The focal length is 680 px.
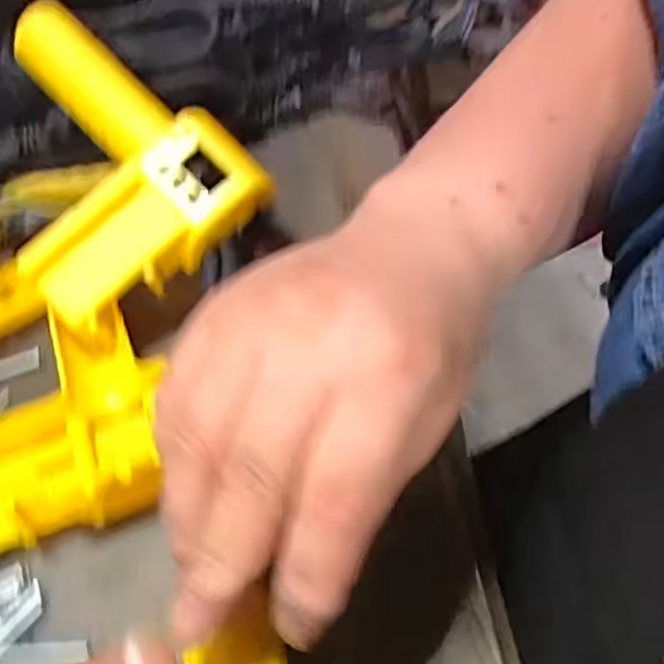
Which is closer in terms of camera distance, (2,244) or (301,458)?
(301,458)

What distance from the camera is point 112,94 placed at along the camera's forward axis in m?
0.340

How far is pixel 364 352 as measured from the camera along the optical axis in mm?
166

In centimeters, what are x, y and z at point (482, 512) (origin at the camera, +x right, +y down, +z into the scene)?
(6.7, 8.2, 30.4)

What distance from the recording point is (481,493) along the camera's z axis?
1.003 feet

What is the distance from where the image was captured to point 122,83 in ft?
1.127

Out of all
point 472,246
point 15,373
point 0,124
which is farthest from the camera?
point 0,124

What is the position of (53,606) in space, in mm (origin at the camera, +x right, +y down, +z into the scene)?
(-109, 108, 249)

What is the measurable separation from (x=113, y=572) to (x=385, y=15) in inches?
13.54

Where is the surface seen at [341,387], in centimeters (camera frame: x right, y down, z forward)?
(0.2, 1.4, 16.5)

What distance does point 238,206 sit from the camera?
31.2cm

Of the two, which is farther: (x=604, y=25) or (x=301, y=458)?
(x=604, y=25)

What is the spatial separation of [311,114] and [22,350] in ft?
0.705

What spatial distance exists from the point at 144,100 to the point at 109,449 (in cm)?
17.1

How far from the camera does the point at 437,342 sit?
0.583 ft

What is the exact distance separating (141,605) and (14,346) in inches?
6.05

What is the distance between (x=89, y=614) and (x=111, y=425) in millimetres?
81

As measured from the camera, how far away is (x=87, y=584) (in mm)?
254

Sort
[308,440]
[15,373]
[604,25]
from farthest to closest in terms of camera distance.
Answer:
1. [15,373]
2. [604,25]
3. [308,440]

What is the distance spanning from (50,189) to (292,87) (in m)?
0.146

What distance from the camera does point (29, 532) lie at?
253mm

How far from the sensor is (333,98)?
420 mm

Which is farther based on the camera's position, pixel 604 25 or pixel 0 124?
pixel 0 124
